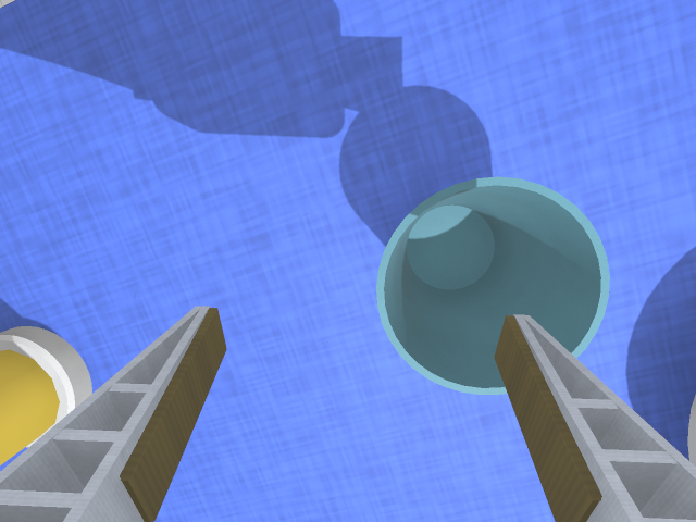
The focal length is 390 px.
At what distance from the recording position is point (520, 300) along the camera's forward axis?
0.20 m

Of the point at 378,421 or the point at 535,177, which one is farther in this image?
the point at 378,421

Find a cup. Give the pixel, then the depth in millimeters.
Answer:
(488, 277), 238 millimeters

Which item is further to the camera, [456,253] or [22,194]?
[22,194]

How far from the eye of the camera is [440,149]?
0.781ft

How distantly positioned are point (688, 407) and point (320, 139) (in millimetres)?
292

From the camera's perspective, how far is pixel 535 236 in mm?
184

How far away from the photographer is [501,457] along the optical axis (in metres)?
0.27

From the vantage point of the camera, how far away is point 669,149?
225 mm

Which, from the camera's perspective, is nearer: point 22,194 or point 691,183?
point 691,183

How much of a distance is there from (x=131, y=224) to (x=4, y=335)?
0.12 metres

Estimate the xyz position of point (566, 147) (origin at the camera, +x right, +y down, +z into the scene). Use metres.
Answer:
(0.128, -0.067, 0.231)

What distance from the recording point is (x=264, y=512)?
305mm

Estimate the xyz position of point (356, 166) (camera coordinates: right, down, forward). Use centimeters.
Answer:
(0.5, -5.9, 24.5)

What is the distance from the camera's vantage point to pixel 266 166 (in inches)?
9.89

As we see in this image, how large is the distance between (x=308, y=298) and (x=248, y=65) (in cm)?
15.1

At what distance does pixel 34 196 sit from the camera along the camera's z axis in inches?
10.72

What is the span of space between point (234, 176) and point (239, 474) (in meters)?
0.22
